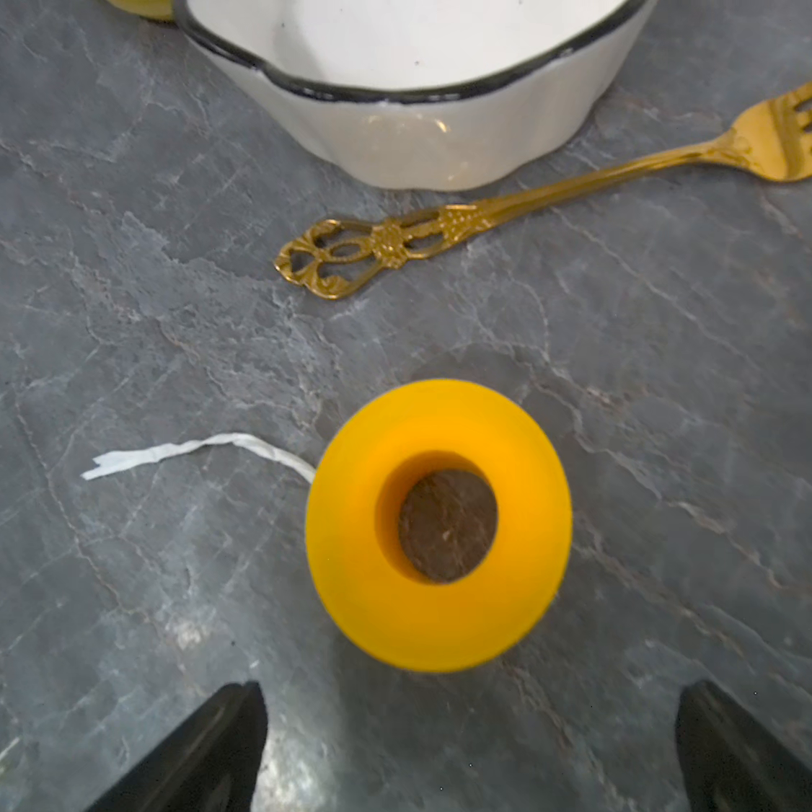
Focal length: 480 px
[INFO] TCP to the gold fork seen at column 797, row 130 along tool axis: 10.1 cm
[INFO] fingertip line-up move for the gold fork seen at column 797, row 130: 9.5 cm to the right, then 9.8 cm up
[INFO] fingertip distance (the yellow-flanged sealing tape spool seen at column 437, row 425): 5.4 cm
[INFO] the white scalloped bowl seen at column 427, row 94 alignment move from the tool axis: 1.0 cm to the left, then 10.2 cm up
[INFO] forward gap from fingertips along the tool axis to the white scalloped bowl seen at column 427, row 94: 6.0 cm
